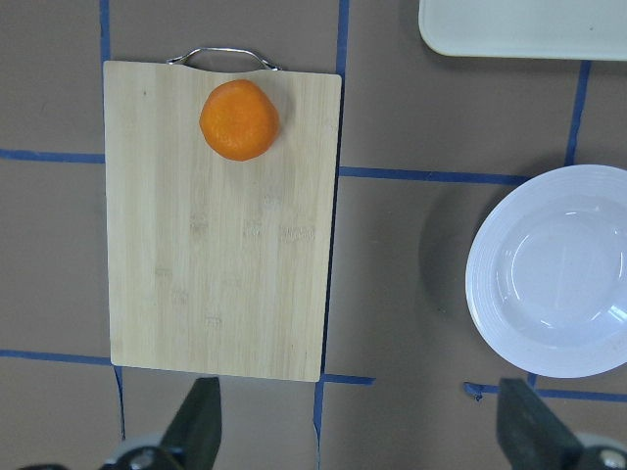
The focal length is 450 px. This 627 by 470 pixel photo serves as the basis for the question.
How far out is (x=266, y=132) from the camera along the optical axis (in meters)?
0.408

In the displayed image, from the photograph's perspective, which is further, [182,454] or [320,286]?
[320,286]

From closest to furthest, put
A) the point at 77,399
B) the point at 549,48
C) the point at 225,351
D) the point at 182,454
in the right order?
the point at 182,454, the point at 549,48, the point at 225,351, the point at 77,399

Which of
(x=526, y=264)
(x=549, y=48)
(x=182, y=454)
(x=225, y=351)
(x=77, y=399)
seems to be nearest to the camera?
(x=182, y=454)

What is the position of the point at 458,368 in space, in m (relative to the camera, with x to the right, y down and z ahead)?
(0.163, 0.151, 0.521)

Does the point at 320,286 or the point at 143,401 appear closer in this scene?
the point at 320,286

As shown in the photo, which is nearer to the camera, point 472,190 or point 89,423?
point 472,190

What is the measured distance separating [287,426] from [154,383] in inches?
6.60

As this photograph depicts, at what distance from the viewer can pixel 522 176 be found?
0.474 m

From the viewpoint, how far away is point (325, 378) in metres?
0.530

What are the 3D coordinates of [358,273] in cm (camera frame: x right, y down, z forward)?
(4.6, 4.1, 50.3)

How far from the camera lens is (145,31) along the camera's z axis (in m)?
0.462

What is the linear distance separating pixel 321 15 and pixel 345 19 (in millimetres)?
24

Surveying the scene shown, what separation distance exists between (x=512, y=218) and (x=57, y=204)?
0.487 m

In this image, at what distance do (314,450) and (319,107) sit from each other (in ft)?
1.318

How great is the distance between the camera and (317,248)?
0.487m

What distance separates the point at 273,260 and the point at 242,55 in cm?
21.5

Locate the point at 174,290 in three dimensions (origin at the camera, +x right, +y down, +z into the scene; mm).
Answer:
(-157, 59, 505)

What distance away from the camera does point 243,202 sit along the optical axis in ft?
1.572

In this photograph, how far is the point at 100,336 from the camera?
1.754 ft

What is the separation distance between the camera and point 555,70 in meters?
0.450

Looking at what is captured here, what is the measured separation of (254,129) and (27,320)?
37.1 cm

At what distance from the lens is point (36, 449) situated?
0.573 metres
